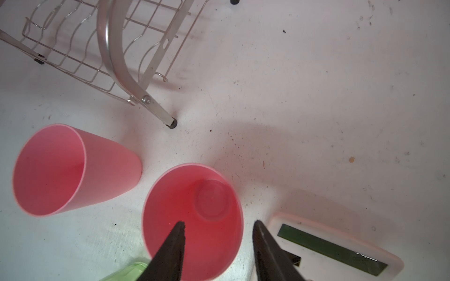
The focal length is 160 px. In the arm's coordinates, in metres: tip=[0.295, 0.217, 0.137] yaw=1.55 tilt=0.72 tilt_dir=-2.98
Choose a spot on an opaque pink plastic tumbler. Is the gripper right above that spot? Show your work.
Opaque pink plastic tumbler: pixel (213, 214)
Spot straight below the gripper: (228, 202)
Error right in the image ≈ -0.021 m
Error up in the image ≈ -0.013 m
Image right, in the arm's axes = (cos(yaw), sin(yaw)) = (cos(1.55), sin(1.55)) = (0.021, 1.000)
Image up, in the arm's axes = (-sin(yaw), cos(yaw)) = (-1.000, 0.021)
Move = error right × image right + error up × image up = -0.021 × (0.021, 1.000) + (-0.013) × (-1.000, 0.021) = (0.013, -0.021) m
Goal = tip + move = (0.295, 0.217) + (0.013, -0.021) = (0.308, 0.196) m
Distance to move = √(0.013² + (-0.021)²) = 0.025 m
Lined up (within 0.02 m)? 0.025 ≥ 0.02, so no
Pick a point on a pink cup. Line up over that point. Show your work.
Pink cup: pixel (74, 169)
Spot straight below the gripper: (228, 202)
Error right in the image ≈ -0.188 m
Error up in the image ≈ 0.042 m
Image right, in the arm's axes = (cos(yaw), sin(yaw)) = (cos(1.55), sin(1.55)) = (0.021, 1.000)
Image up, in the arm's axes = (-sin(yaw), cos(yaw)) = (-1.000, 0.021)
Move = error right × image right + error up × image up = -0.188 × (0.021, 1.000) + 0.042 × (-1.000, 0.021) = (-0.046, -0.187) m
Goal = tip + move = (0.295, 0.217) + (-0.046, -0.187) = (0.249, 0.030) m
Distance to move = √((-0.046)² + (-0.187)²) = 0.193 m
Lined up before moving (within 0.02 m)? 0.193 ≥ 0.02, so no
